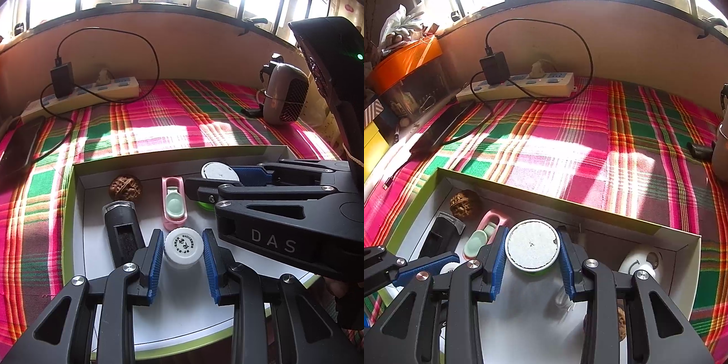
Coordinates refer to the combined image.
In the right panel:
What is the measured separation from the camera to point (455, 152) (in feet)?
0.73

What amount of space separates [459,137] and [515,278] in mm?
225

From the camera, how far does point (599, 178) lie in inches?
6.43

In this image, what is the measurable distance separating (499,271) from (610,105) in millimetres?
273

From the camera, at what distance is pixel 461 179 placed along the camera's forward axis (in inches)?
5.87

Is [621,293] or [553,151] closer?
[621,293]

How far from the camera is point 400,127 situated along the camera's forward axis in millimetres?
350

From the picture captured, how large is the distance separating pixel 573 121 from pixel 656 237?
18.1cm

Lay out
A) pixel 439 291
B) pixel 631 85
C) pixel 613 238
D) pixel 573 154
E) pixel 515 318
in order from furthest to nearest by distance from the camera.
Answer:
pixel 631 85 > pixel 573 154 > pixel 613 238 > pixel 515 318 > pixel 439 291

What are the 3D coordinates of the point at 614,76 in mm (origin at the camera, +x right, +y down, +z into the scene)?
(160, -238, 316)

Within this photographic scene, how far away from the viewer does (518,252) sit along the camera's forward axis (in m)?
0.10

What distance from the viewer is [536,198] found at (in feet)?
0.40

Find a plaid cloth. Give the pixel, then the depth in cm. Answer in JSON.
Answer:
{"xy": [588, 145], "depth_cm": 19.4}

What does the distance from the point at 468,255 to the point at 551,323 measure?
0.263ft

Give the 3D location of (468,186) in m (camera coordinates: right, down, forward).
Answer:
(-0.074, 0.004, 0.154)

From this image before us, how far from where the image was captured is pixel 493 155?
20.0 centimetres

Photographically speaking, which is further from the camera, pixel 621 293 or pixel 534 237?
pixel 534 237

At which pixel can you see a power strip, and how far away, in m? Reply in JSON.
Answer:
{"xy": [520, 83], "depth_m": 0.285}

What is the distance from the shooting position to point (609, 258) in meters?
0.12
